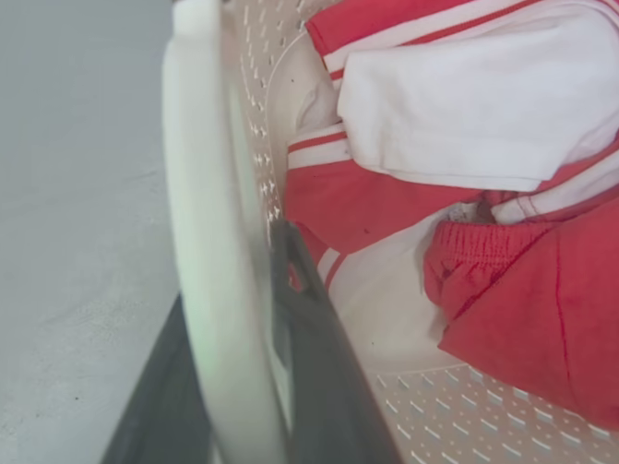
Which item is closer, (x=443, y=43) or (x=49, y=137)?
(x=443, y=43)

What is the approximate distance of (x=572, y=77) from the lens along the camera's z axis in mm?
238

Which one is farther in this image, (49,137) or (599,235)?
(49,137)

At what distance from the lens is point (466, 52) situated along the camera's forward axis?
0.764 ft

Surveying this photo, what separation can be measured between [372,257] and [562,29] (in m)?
0.159

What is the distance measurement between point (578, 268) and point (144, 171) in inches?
10.69

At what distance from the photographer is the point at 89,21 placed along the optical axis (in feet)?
1.050

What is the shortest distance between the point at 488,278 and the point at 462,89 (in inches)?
4.10

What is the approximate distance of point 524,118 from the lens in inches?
9.67

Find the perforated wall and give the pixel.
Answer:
(507, 458)

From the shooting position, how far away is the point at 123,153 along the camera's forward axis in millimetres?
325

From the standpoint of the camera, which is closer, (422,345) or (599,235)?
(599,235)

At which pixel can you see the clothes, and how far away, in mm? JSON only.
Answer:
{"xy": [599, 276], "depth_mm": 206}

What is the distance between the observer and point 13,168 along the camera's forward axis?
32.1 cm

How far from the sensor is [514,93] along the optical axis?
241mm

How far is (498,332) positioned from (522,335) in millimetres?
13

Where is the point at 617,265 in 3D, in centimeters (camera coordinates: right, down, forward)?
(13.0, 1.4, 20.3)

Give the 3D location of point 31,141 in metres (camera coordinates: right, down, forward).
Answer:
(-0.212, -0.069, 0.324)

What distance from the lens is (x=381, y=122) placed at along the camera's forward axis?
251 mm
